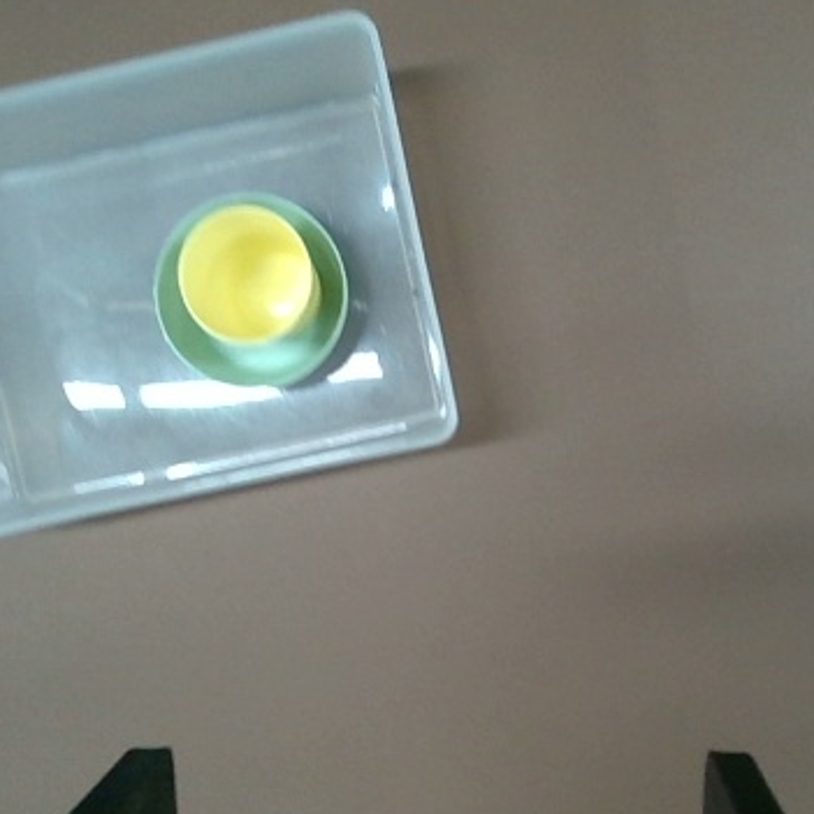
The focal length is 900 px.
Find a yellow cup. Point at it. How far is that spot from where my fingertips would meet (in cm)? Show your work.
Where the fingertips would meet: at (440, 806), depth ≈ 16.4 cm
Yellow cup: at (249, 284), depth ≈ 53.5 cm
Ahead = object depth − fingertip depth = 53.5 − 16.4 = 37.1 cm
Right of the fingertips ≈ -13.7 cm
Down from the fingertips ≈ -17.1 cm
Straight-line distance = √(ahead² + right² + down²) = √(37.1² + (-13.7)² + (-17.1)²) = 43.1 cm
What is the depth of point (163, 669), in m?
0.613
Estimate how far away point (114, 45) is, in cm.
58.6
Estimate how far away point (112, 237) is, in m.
0.594
